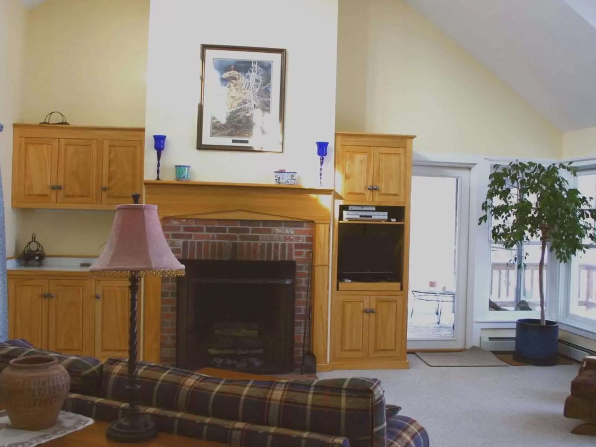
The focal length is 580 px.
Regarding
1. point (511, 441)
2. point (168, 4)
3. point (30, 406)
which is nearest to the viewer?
point (30, 406)

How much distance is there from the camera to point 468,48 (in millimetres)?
6075

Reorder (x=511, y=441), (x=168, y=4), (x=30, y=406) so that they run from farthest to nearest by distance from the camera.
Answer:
(x=168, y=4)
(x=511, y=441)
(x=30, y=406)

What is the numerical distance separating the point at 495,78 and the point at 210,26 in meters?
3.10

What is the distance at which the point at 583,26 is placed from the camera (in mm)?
4700

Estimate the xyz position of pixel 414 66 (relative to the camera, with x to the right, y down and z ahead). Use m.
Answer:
(1.23, -1.65, 6.07)

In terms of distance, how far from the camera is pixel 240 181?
5140 mm

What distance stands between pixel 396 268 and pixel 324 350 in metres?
1.07

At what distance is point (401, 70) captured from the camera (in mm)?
6037

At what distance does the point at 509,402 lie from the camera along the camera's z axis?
451 centimetres

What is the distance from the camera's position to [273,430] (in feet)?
5.93

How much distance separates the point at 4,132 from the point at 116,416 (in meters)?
3.90

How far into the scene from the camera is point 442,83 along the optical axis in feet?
20.1

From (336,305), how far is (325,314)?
0.50 ft

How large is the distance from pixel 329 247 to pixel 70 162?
2.49 m

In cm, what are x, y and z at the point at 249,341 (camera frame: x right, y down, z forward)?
(-43, 105, 518)

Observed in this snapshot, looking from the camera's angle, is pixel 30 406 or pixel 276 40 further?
pixel 276 40

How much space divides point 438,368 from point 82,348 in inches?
128

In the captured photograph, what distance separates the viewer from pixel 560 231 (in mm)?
5455

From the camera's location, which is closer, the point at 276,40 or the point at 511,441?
the point at 511,441

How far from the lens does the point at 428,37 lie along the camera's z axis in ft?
20.0

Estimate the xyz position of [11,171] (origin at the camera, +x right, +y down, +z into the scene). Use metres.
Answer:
(-2.59, -0.47, 5.26)

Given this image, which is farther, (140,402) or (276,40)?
(276,40)
